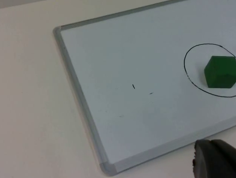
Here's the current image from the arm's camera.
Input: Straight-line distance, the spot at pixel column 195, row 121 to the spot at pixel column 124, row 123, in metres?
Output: Approx. 0.141 metres
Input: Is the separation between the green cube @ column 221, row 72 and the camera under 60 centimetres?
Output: Yes
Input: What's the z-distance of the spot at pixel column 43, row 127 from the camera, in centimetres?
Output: Approx. 43.2 centimetres
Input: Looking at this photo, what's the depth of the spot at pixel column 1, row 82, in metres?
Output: Approx. 0.488 metres
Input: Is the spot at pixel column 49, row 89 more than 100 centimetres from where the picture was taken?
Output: No
